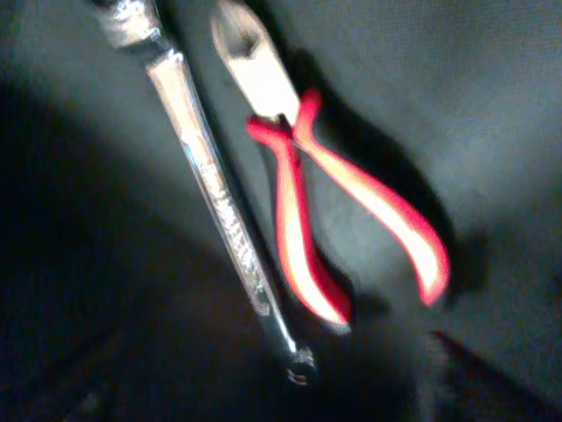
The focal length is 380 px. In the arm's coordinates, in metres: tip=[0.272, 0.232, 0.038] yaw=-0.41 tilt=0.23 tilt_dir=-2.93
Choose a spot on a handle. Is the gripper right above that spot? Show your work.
Handle: pixel (319, 293)
Going straight down, the gripper lands at: (293, 262)
Error right in the image ≈ 0.010 m
Error up in the image ≈ -0.012 m
Image right, in the arm's axes = (cos(yaw), sin(yaw)) = (cos(-0.41), sin(-0.41)) = (0.917, -0.399)
Image up, in the arm's axes = (-sin(yaw), cos(yaw)) = (0.399, 0.917)
Move = error right · image right + error up · image up = 0.010 · (0.917, -0.399) + (-0.012) · (0.399, 0.917) = (0.004, -0.015) m
New position = tip + move = (0.272, 0.232) + (0.004, -0.015) = (0.276, 0.217) m
Distance to move = √(0.004² + (-0.015)²) = 0.016 m
Lined up (within 0.02 m)? 0.016 < 0.02, so yes
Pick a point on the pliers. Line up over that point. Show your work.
Pliers: pixel (244, 42)
Going straight down, the gripper lands at: (293, 262)
Error right in the image ≈ -0.015 m
Error up in the image ≈ 0.065 m
Image right, in the arm's axes = (cos(yaw), sin(yaw)) = (cos(-0.41), sin(-0.41)) = (0.917, -0.399)
Image up, in the arm's axes = (-sin(yaw), cos(yaw)) = (0.399, 0.917)
Move = error right · image right + error up · image up = -0.015 · (0.917, -0.399) + 0.065 · (0.399, 0.917) = (0.012, 0.066) m
New position = tip + move = (0.272, 0.232) + (0.012, 0.066) = (0.284, 0.298) m
Distance to move = √(0.012² + 0.066²) = 0.067 m
Lined up before the move (within 0.02 m)? 0.067 ≥ 0.02, so no
